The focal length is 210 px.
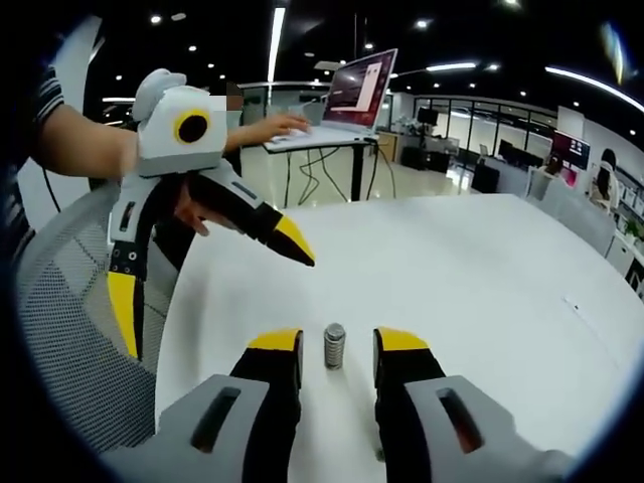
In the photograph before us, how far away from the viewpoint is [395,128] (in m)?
4.690

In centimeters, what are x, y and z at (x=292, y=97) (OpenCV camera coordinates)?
(-96.9, -366.4, 459.0)

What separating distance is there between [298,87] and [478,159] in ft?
15.573

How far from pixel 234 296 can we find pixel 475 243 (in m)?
0.429

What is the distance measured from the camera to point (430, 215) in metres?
0.456

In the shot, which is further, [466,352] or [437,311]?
[437,311]

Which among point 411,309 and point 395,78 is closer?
point 411,309

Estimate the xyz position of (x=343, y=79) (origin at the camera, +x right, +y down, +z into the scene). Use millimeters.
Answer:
(45, -522, 560)

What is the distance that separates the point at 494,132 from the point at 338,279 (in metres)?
5.600

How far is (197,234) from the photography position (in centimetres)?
35.7

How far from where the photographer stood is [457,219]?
443 mm

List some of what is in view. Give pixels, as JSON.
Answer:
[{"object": "spring", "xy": [334, 347]}]

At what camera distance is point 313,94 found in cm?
462.6

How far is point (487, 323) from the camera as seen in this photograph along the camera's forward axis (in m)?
0.193

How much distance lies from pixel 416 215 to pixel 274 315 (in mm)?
371

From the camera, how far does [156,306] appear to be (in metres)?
0.198

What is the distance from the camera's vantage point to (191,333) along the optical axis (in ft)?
0.589

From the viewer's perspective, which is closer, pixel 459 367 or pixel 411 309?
pixel 459 367
